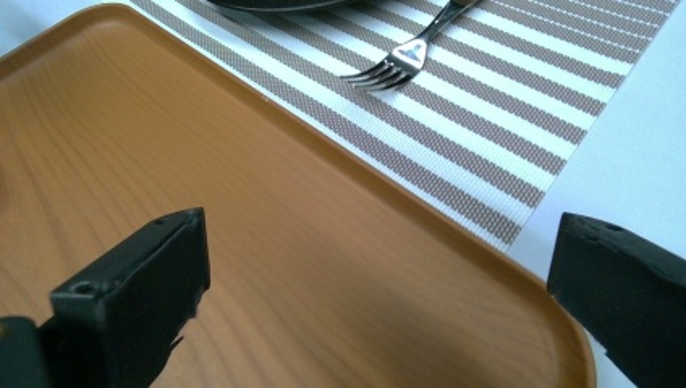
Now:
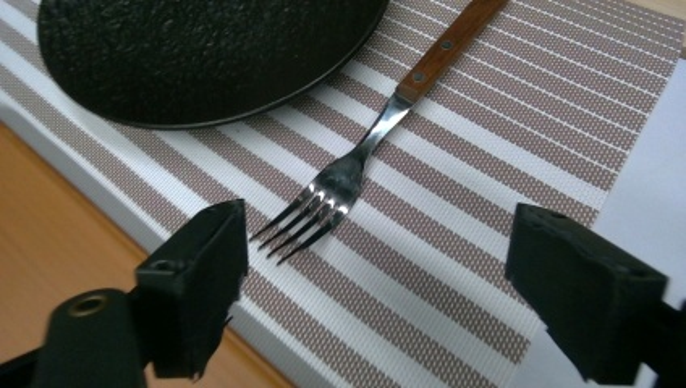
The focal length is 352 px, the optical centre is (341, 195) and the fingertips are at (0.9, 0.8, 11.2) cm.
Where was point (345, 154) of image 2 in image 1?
[408, 39]
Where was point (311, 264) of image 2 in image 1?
[382, 109]
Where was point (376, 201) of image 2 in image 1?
[435, 72]
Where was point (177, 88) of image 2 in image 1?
out of view
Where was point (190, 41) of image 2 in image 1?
out of view
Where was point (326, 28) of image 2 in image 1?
out of view
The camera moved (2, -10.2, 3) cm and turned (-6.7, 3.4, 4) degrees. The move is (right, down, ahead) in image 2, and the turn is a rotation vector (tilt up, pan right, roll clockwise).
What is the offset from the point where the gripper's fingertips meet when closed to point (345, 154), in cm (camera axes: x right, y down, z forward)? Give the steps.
Same point in image 1: (408, 39)
Lens distortion: small
Without the rotation = (408, 39) rotated by (6.7, -3.4, -4) degrees = (377, -15)
Disparity in y = -15 − 154 = -169 px
Pixels from centre = -15 − 195 = -210 px
Depth = (focal length × move down − pixels from centre × move ahead) ÷ disparity = (352 × (-10.2) − (-210) × 3) ÷ (-169) = (-3590.4 − (-630)) ÷ (-169) = -2960.4 ÷ (-169) = 17.5 cm
Right of the camera = (x − centre x) × depth ÷ focal length = (345 − 341) × 17.5 ÷ 352 = 0.2 cm
Down from the camera = (y − centre y) × depth ÷ focal length = (154 − 195) × 17.5 ÷ 352 = -2.0 cm
Offset = (right, down, depth) − fingertips = (0.2, -2.0, 17.5) − (0.9, 0.8, 11.2) = (-0.7, -2.8, 6.3) cm
Between the fingers? no
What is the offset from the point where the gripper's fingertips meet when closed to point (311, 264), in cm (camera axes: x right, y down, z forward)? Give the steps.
Same point in image 1: (382, 109)
Lens distortion: small
Without the rotation = (382, 109) rotated by (6.7, -3.4, -4) degrees = (354, 62)
Disparity in y = 62 − 264 = -202 px
Pixels from centre = 62 − 195 = -133 px
Depth = (focal length × move down − pixels from centre × move ahead) ÷ disparity = (352 × (-10.2) − (-133) × 3) ÷ (-202) = (-3590.4 − (-399)) ÷ (-202) = -3191.4 ÷ (-202) = 15.8 cm
Right of the camera = (x − centre x) × depth ÷ focal length = (311 − 341) × 15.8 ÷ 352 = -1.3 cm
Down from the camera = (y − centre y) × depth ÷ focal length = (264 − 195) × 15.8 ÷ 352 = 3.1 cm
Offset = (right, down, depth) − fingertips = (-1.3, 3.1, 15.8) − (0.9, 0.8, 11.2) = (-2.2, 2.3, 4.6) cm
Between the fingers? no
